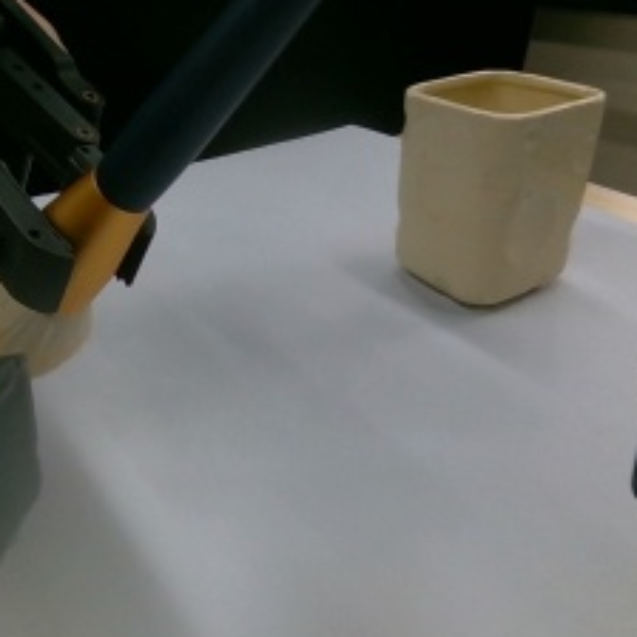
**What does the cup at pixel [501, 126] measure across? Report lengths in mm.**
Looks like 94 mm.

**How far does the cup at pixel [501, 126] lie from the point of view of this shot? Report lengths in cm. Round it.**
29 cm from the camera.

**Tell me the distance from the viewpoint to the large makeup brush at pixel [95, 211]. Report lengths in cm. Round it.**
Close to 16 cm.

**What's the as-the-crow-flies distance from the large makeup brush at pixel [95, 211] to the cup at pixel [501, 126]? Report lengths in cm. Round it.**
Approximately 21 cm.

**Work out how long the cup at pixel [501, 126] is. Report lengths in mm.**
About 138 mm.

